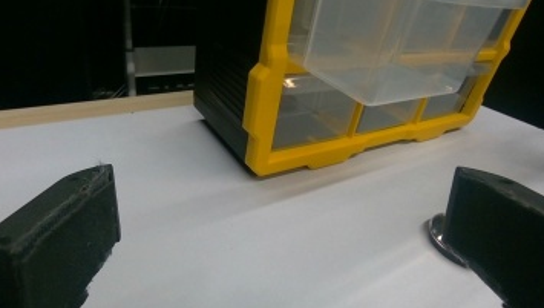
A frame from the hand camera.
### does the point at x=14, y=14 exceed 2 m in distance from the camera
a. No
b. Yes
a

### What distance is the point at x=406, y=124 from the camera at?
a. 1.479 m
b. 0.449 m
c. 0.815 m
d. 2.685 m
b

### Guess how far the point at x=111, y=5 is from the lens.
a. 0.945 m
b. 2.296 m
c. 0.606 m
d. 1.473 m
d

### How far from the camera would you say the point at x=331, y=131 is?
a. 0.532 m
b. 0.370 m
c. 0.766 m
b

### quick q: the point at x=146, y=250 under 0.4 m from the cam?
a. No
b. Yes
b

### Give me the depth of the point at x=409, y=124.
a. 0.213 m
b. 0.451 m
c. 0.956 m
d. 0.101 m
b

